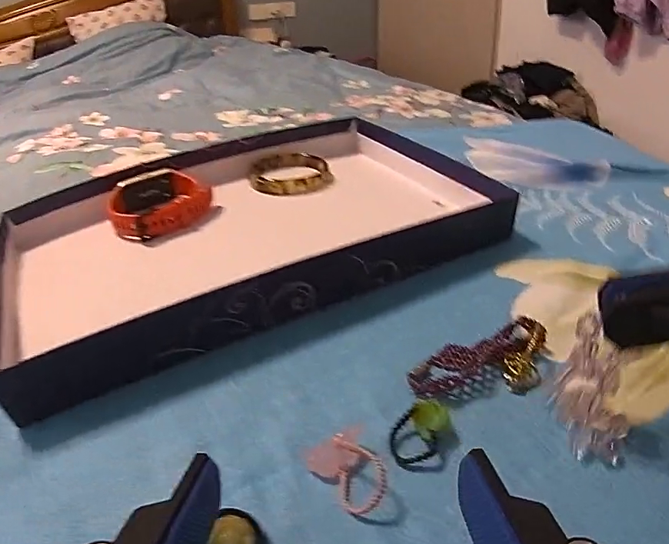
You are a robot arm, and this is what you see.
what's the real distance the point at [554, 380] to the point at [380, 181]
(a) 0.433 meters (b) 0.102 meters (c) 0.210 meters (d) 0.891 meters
c
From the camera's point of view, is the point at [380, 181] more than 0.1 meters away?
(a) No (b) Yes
b
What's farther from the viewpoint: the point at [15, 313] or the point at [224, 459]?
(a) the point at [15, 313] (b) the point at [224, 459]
a
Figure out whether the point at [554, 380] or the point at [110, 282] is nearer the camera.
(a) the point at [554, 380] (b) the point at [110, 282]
a
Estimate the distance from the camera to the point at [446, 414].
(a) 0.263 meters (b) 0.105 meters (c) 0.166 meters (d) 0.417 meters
c
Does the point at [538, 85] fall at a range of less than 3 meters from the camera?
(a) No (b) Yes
b
